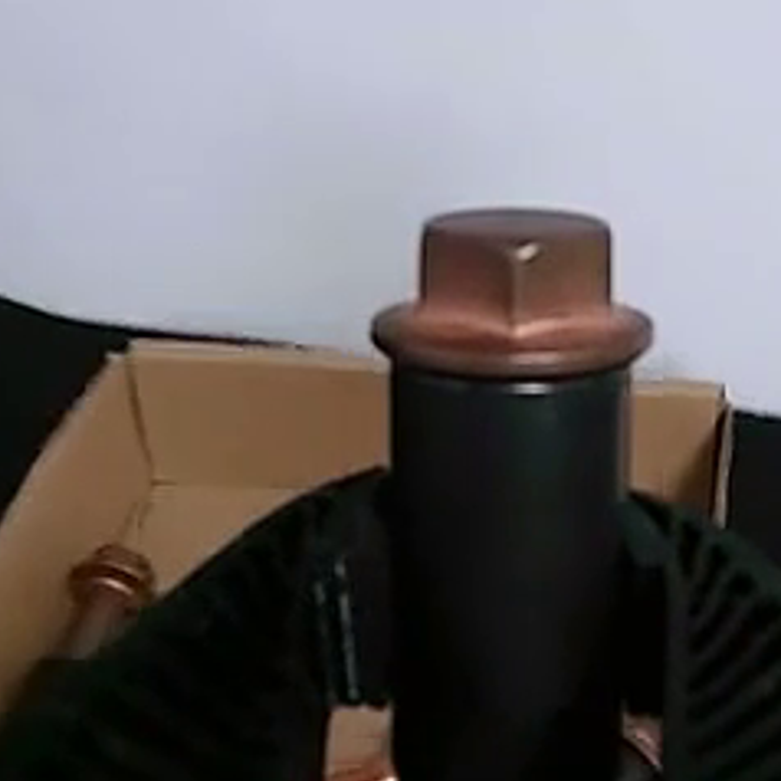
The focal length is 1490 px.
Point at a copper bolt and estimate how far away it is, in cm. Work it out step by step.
Location: (109, 585)
Opposite edges: (60, 637), (138, 558)
Span in the image = √((138 − 60)² + (637 − 558)²) = 111 px
Physical span ≈ 2.4 cm
Distance from the camera = focal length × physical span ÷ span in the image = 1490 × 2.4 ÷ 111 = 32.2 cm
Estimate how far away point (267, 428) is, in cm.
37.5
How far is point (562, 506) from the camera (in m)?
0.11
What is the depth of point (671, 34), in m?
0.36
